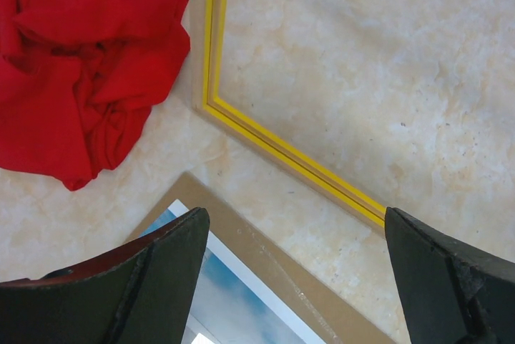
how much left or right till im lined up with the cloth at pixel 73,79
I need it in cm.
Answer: 21 cm to the left, approximately.
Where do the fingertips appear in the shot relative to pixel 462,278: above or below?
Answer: In the shot, the fingertips are above pixel 462,278.
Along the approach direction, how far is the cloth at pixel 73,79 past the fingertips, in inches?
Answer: That'd be 7 in.
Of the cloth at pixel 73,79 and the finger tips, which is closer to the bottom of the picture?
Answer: The finger tips are closer to the bottom edge than the cloth at pixel 73,79.
